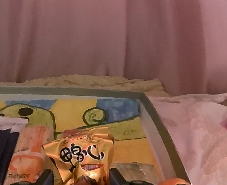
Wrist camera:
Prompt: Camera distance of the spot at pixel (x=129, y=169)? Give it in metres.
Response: 0.165

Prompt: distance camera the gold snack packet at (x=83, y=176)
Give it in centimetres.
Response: 12.9

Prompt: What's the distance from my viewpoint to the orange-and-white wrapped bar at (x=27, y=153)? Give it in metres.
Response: 0.176

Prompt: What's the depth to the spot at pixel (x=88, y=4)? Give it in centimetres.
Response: 39.5

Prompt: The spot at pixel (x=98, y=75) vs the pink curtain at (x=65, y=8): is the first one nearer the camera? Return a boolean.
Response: false

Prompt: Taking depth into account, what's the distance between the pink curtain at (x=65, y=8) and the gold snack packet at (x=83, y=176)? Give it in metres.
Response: 0.354

